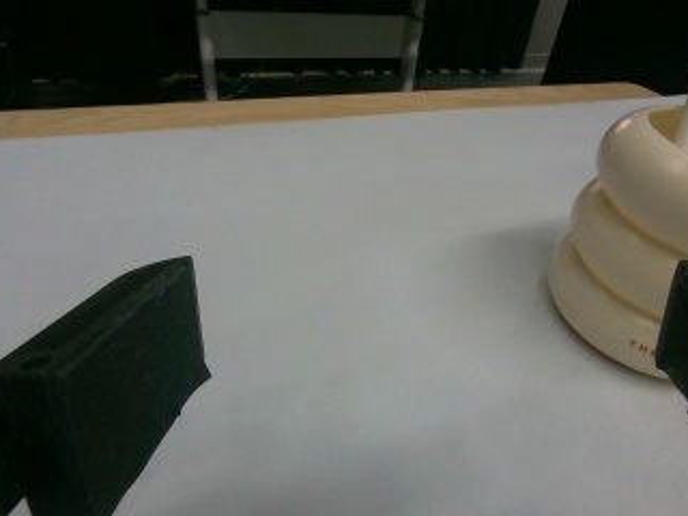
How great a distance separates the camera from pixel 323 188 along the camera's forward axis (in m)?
0.312

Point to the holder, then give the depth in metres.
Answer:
(663, 216), 0.166 metres

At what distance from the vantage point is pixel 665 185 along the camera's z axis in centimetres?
16.4

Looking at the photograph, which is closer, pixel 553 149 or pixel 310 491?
pixel 310 491

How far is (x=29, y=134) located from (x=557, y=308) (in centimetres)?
39.5

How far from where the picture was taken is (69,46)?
5.375 ft

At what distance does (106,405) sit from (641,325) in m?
0.202

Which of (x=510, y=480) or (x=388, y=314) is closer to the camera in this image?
(x=510, y=480)

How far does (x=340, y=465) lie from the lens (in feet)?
0.551

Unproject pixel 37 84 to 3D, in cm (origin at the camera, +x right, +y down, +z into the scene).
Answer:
(-109.1, -62.0, 176.3)

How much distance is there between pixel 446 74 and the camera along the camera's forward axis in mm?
2454

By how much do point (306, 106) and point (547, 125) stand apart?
23.3 centimetres

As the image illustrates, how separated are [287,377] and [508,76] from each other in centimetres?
272.6

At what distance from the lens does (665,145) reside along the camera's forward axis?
169 millimetres

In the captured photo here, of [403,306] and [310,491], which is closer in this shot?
[310,491]

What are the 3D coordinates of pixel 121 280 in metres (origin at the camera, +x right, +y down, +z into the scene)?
(-0.036, 0.004, 0.079)

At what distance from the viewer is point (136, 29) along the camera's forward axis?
5.099 feet

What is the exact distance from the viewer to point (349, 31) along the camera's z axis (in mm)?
1723
